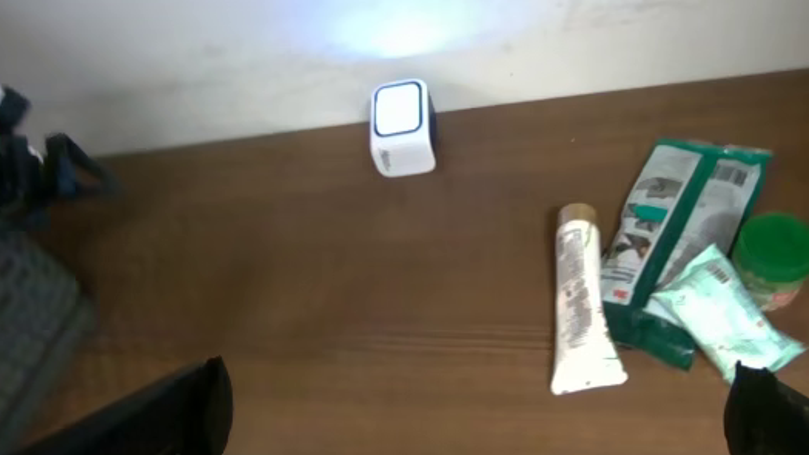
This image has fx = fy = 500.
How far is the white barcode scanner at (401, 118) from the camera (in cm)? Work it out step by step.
True size ~ 14.0 cm
Endpoints: (400, 81), (403, 175)
Apparent size = sqrt((403 - 400)**2 + (175 - 81)**2) = 94 px
Depth = focal length * true size / apparent size = 500 * 14.0 / 94 = 74.5 cm
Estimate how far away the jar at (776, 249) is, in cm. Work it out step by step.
True size ~ 8.1 cm
Endpoints: (749, 292), (796, 219)
Apparent size = sqrt((796 - 749)**2 + (292 - 219)**2) = 87 px
Depth = focal length * true size / apparent size = 500 * 8.1 / 87 = 46.6 cm
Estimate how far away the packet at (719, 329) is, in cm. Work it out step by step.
True size ~ 6.5 cm
Endpoints: (701, 346), (753, 300)
Apparent size = sqrt((753 - 701)**2 + (346 - 300)**2) = 69 px
Depth = focal length * true size / apparent size = 500 * 6.5 / 69 = 47.1 cm
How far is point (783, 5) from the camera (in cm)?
64.4
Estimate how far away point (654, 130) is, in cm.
70.0
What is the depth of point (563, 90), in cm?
77.8
